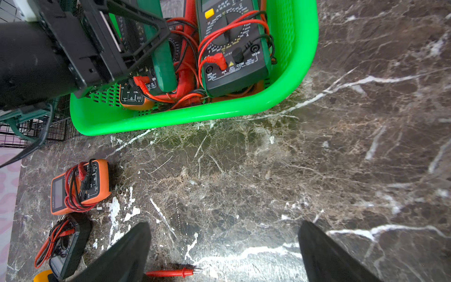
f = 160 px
Cam view up-or-down from the gripper's centerline for the red probe at 175,272:
down
Cam view up-or-down from the gripper's centerline for the bright green basket at 219,109:
up
Cam view up-or-down from the gripper's centerline for the green-black meter at 232,48:
up
distance from fingertips to the orange meter at 77,185:
382 millimetres
the bright green basket at 219,109 camera depth:
162 millimetres
the red probe at 175,272 left-right relation to gripper:
left
tool tip to the red probe at 175,272 along axis:
77 millimetres
the green-black meter at 232,48 along-axis distance ahead of gripper:
141 millimetres
